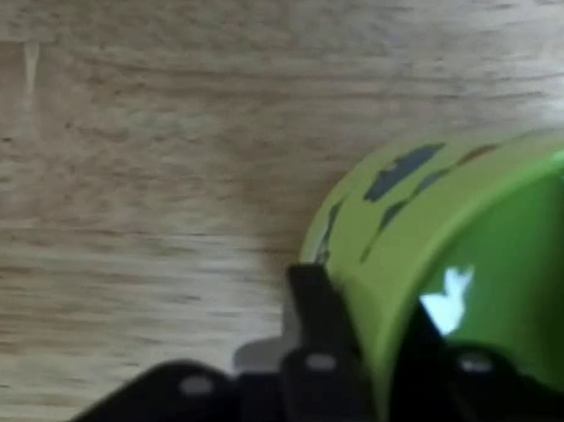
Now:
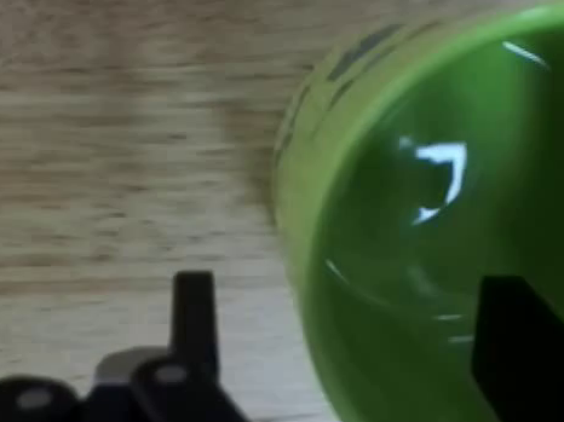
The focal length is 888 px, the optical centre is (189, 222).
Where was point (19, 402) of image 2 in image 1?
on the gripper
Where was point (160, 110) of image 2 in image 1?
[177, 273]
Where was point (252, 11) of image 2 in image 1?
[265, 193]
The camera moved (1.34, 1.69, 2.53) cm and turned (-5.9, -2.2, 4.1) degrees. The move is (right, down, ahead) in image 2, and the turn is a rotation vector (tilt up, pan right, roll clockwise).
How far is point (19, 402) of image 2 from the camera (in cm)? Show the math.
Match in image 1: it moves with the camera, so can't triangulate
Depth ≈ 11.5 cm
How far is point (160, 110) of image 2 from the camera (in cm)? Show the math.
Match in image 1: (177, 273)
Lens distortion: small
Corrected for the turn = (177, 273) rotated by (5.9, 2.2, -4.1) degrees = (212, 181)
Shift in y = 181 - 110 = 71 px
Pixels from centre = 181 - 222 = -41 px
Depth = (focal length × move down - pixels from centre × move ahead) / shift = (888 × 1.69 - (-41) × 2.53) / 71 = (1500.72 - (-103.73)) / 71 = 1604.45 / 71 = 22.6 cm
